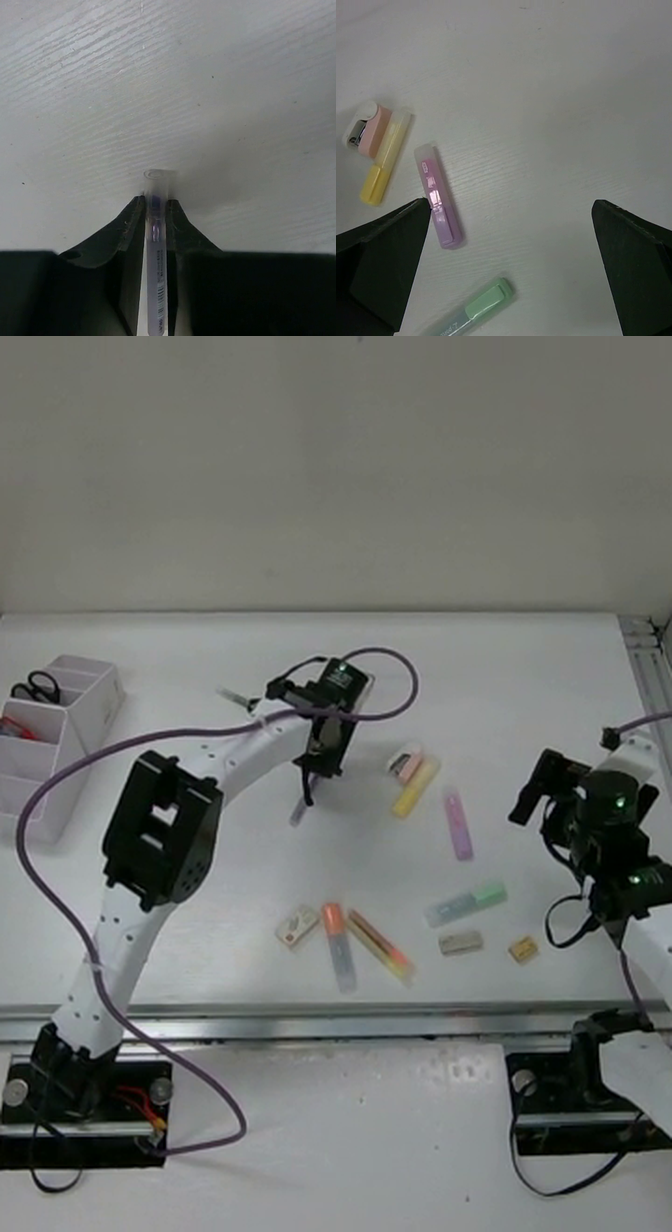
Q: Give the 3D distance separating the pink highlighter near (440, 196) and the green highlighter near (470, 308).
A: 113mm
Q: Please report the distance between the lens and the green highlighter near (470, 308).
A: 260mm
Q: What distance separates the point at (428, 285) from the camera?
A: 290mm
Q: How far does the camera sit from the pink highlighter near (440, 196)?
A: 292mm
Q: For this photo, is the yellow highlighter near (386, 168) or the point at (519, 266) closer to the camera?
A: The point at (519, 266)
